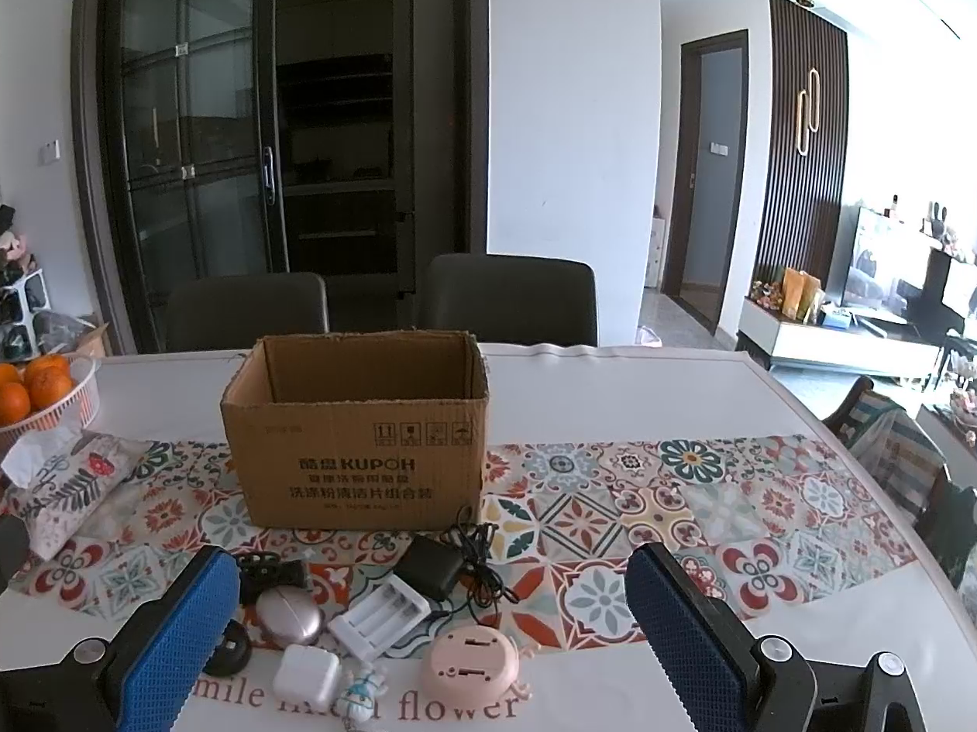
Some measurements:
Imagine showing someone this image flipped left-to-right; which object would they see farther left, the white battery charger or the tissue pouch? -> the white battery charger
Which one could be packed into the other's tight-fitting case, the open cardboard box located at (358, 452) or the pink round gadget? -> the pink round gadget
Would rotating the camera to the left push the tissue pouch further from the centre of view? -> no
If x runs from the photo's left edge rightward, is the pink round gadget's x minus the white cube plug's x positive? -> yes
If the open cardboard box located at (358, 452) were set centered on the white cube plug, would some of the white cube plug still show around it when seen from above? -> no
